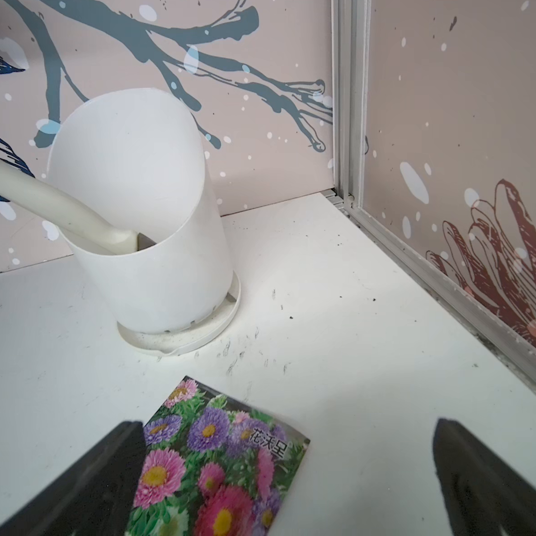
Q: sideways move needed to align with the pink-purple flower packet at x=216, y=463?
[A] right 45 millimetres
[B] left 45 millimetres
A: B
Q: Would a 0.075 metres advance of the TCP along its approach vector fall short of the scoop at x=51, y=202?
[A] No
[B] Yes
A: B
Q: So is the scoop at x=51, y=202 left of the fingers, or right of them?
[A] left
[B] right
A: A
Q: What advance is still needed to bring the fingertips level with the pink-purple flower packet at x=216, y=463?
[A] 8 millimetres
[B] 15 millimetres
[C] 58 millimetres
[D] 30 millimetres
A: C
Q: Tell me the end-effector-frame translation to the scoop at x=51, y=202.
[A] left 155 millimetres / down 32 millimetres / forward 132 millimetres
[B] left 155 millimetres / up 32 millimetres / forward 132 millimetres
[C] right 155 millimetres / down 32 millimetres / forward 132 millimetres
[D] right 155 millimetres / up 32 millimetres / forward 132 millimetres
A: B
